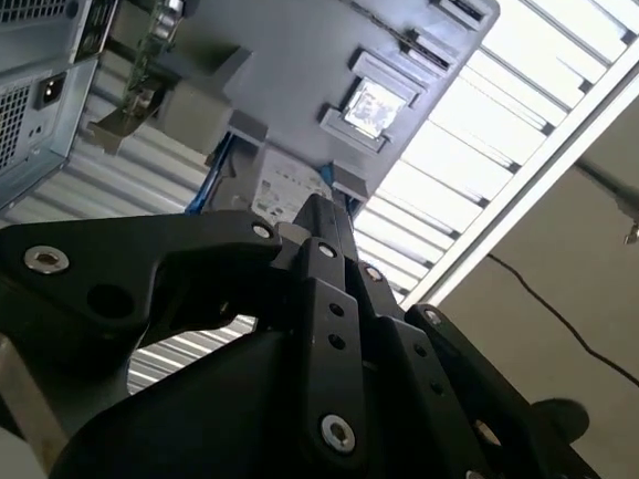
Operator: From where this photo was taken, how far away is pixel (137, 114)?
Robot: Approximately 27.1 cm.
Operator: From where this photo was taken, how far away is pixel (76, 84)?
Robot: Approximately 32.4 cm.
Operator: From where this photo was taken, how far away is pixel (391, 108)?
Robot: Approximately 32.9 cm.
